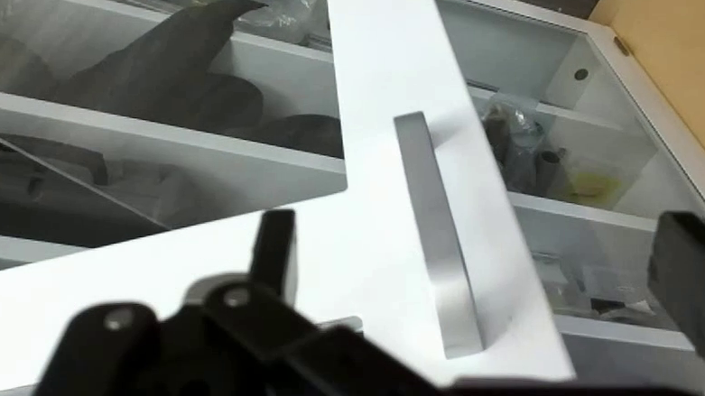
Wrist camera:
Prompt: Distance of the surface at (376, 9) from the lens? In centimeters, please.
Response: I'd say 38.7 cm.

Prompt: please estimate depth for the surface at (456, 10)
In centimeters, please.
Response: The depth is 130.8 cm.

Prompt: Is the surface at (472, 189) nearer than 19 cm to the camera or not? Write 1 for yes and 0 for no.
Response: 0

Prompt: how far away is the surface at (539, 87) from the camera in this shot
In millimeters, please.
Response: Roughly 1482 mm.

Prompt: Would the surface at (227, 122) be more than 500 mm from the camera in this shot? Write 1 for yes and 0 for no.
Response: 1

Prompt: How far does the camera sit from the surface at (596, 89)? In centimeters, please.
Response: The surface at (596, 89) sits about 131.9 cm away.

